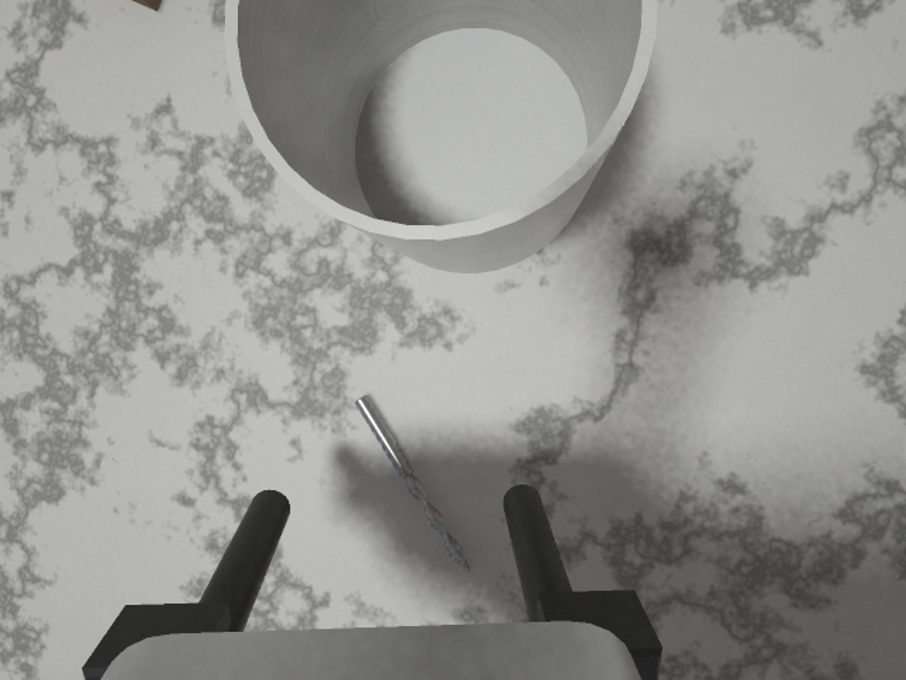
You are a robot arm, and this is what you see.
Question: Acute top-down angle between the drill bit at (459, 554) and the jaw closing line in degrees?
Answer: 58°.

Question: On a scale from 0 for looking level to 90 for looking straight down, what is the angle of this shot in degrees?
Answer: 83°.

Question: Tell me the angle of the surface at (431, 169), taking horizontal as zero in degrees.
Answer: 0°.

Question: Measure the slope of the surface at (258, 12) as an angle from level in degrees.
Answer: 90°.

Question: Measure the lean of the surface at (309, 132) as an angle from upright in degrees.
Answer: 0°.

